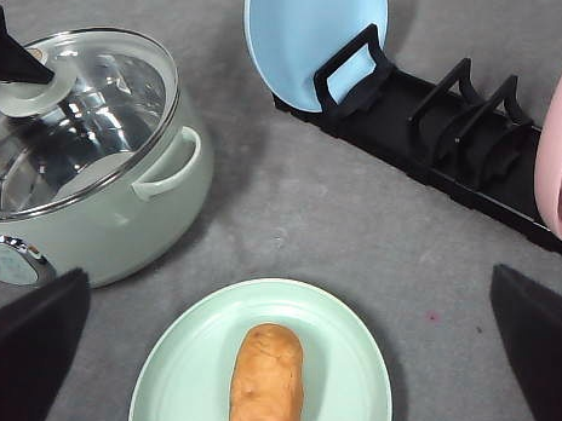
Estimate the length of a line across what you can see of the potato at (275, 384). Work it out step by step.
Physical size ≈ 5.2 cm
Opposite edges: (230, 384), (302, 384)
Apparent size = 302 − 230 = 72 px
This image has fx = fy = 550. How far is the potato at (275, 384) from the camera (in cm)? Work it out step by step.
Depth = focal length × physical size / apparent size = 550 × 5.2 / 72 = 39.7 cm
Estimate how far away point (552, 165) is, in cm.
38.6
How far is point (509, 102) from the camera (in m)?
0.539
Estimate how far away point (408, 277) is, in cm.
48.8
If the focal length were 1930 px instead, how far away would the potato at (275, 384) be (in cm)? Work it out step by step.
Depth = focal length × physical size / apparent size = 1930 × 5.2 / 72 = 139.4 cm
